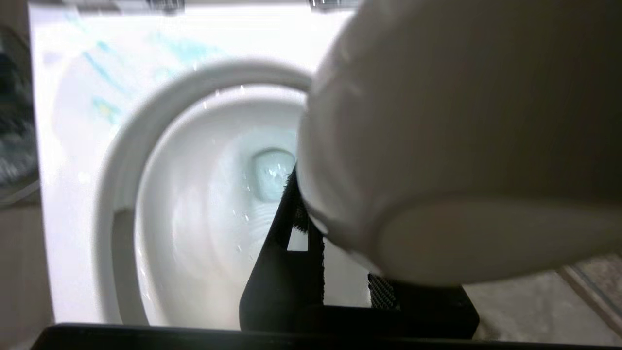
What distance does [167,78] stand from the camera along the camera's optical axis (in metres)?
0.29

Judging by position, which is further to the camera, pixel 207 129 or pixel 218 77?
pixel 207 129

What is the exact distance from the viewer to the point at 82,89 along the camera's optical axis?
28.9 centimetres

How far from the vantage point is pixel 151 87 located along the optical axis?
290mm

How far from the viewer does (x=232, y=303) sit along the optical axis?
16.02 inches

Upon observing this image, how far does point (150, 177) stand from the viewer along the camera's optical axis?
358 mm

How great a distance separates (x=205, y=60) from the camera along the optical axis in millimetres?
290

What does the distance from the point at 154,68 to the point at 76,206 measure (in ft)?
0.48

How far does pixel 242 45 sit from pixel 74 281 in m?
0.27

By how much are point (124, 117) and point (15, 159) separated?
0.31 m

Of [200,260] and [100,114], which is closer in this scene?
[100,114]

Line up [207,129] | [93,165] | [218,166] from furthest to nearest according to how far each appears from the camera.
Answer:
[218,166] → [207,129] → [93,165]

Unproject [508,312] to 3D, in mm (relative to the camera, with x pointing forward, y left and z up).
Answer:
(681, -438, -303)

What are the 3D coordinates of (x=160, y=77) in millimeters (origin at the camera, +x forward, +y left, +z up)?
(290, 141, 92)

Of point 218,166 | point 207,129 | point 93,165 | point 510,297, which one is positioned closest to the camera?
point 93,165

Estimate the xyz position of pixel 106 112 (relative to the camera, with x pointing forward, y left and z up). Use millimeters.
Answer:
(289, 192, 59)

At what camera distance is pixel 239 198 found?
1.518 ft

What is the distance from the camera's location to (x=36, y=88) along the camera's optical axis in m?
0.29

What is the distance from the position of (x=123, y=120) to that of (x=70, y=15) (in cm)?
10.9

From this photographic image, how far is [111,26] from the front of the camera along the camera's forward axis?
11.31 inches

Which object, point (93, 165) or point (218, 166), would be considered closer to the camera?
point (93, 165)

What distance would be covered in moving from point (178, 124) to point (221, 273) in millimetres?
208

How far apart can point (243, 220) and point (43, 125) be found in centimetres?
25.5
